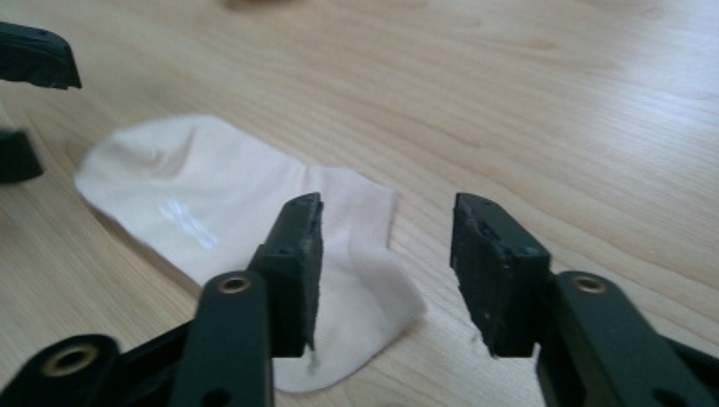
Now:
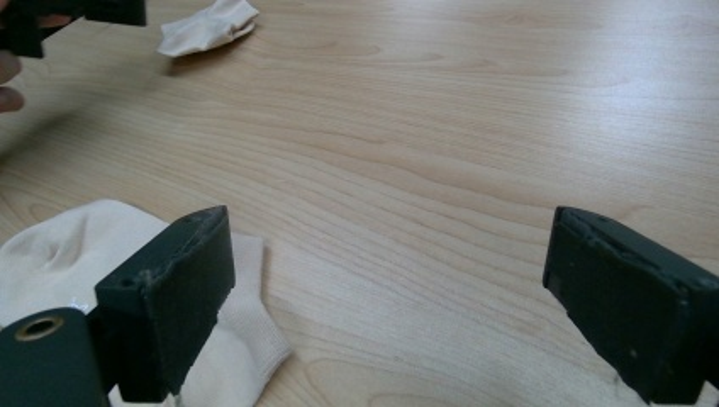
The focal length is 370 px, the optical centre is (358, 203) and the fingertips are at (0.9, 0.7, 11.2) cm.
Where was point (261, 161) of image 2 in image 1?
[332, 141]
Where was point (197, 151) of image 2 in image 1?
[257, 113]
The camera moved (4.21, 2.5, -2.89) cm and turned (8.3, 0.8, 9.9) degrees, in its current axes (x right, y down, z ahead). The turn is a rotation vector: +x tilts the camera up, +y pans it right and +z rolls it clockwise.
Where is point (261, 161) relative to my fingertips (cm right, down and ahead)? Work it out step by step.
Same point in image 1: (332, 141)
Lens distortion: small
Without the rotation = (332, 141) rotated by (-8.3, -0.8, -9.9) degrees = (322, 201)
Disparity in x = 322 - 261 = 61 px
Pixels from centre = 322 - 358 = -36 px
Depth = (focal length × move right - pixels from centre × move ahead) / disparity = (370 × 4.21 - (-36) × (-2.89)) / 61 = (1557.7 - 104.04) / 61 = 1453.66 / 61 = 23.8 cm
Right of the camera = (x - centre x) × depth / focal length = (261 - 358) × 23.8 / 370 = -6.2 cm
Down from the camera = (y - centre y) × depth / focal length = (161 - 203) × 23.8 / 370 = -2.7 cm
From the fingertips = (right, down, depth) - fingertips = (-6.2, -2.7, 23.8) - (0.9, 0.7, 11.2) = (-7.1, -3.4, 12.6) cm
Would the fingertips close on that exact spot? no
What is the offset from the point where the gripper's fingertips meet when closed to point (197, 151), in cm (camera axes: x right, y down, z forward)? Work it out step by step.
Same point in image 1: (257, 113)
Lens distortion: small
Without the rotation = (257, 113) rotated by (-8.3, -0.8, -9.9) degrees = (244, 186)
Disparity in x = 244 - 197 = 47 px
Pixels from centre = 244 - 358 = -114 px
Depth = (focal length × move right - pixels from centre × move ahead) / disparity = (370 × 4.21 - (-114) × (-2.89)) / 47 = (1557.7 - 329.46) / 47 = 1228.24 / 47 = 26.1 cm
Right of the camera = (x - centre x) × depth / focal length = (197 - 358) × 26.1 / 370 = -11.4 cm
Down from the camera = (y - centre y) × depth / focal length = (151 - 203) × 26.1 / 370 = -3.7 cm
From the fingertips = (right, down, depth) - fingertips = (-11.4, -3.7, 26.1) - (0.9, 0.7, 11.2) = (-12.3, -4.4, 14.9) cm
Would the fingertips close on that exact spot? no
